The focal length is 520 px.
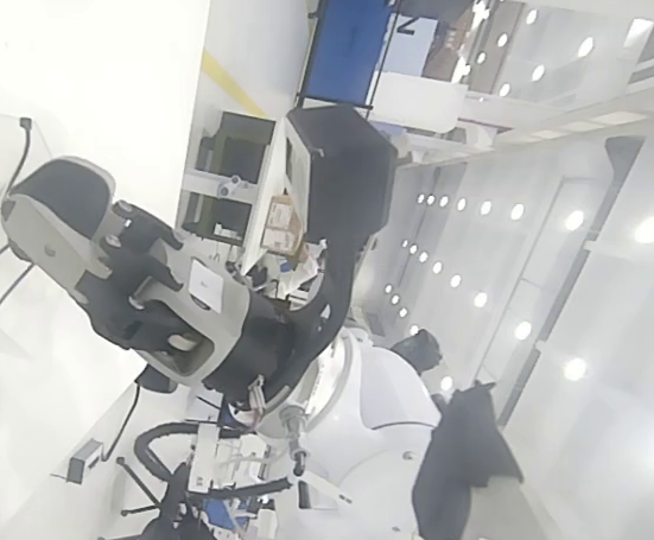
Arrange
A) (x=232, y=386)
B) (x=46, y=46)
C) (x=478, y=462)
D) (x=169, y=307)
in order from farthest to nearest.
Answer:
1. (x=46, y=46)
2. (x=232, y=386)
3. (x=169, y=307)
4. (x=478, y=462)

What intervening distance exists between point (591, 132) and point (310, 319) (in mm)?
6702

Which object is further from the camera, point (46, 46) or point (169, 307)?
point (46, 46)

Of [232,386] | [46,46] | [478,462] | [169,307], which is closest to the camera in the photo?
[478,462]

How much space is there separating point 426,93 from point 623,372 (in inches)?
119.77

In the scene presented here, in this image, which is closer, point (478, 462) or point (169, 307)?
point (478, 462)

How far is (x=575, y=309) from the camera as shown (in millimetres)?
5731

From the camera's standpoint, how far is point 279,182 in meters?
2.27

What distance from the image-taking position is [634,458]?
4670 mm

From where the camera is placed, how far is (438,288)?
6.49 metres

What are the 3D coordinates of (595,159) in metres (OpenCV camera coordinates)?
(2.393, -0.906, 6.231)

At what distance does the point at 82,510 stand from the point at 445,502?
2.83 meters

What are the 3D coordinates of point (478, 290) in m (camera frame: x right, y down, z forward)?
(1.545, 0.326, 6.493)

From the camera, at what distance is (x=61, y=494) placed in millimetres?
2078

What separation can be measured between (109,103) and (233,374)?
27.1 centimetres

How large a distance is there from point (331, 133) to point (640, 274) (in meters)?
5.69

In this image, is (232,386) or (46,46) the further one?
(46,46)

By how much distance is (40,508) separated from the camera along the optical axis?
6.202ft

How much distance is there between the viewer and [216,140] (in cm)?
305.5

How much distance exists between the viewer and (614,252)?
5653 mm

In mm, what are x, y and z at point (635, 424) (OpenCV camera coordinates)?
(2334, 1303, 4781)

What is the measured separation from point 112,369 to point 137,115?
0.25 m

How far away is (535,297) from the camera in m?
6.21
